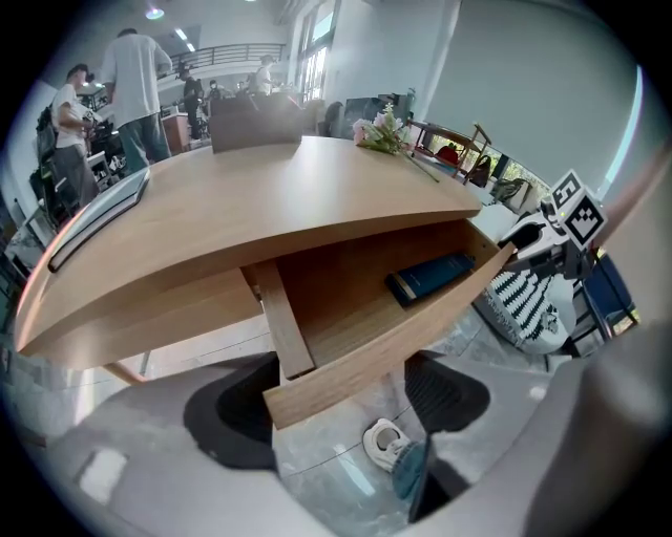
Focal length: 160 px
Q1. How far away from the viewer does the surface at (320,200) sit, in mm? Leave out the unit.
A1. 106

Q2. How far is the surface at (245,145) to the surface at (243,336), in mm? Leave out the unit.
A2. 502

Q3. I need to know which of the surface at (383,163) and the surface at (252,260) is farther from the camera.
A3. surface at (383,163)

